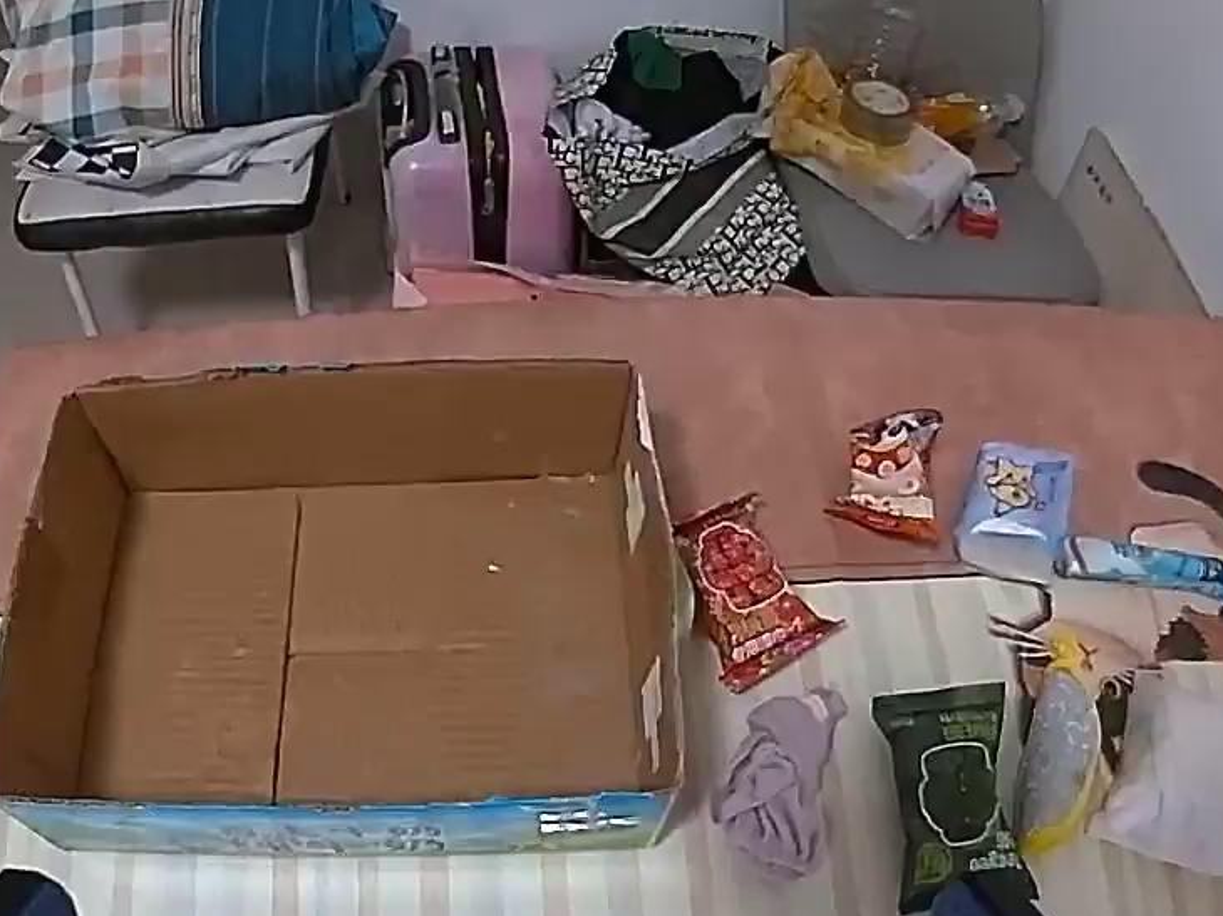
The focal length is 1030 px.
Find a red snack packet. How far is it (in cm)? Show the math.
Position in the image: (751, 588)
Edge pixels: (688, 519), (788, 665)
Size in pixels = √((788 − 688)² + (665 − 519)²) = 177 px
Real size ≈ 10.3 cm
Depth = focal length × real size / size in pixels = 1030 × 10.3 / 177 = 59.9 cm
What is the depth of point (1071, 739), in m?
0.513
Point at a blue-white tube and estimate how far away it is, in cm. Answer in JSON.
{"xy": [1158, 563], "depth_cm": 58.8}
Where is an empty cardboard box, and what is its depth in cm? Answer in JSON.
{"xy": [329, 610], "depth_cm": 59.0}
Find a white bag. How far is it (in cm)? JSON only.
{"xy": [1192, 781], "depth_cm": 48.2}
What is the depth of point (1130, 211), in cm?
104.1
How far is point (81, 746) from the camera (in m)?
0.544
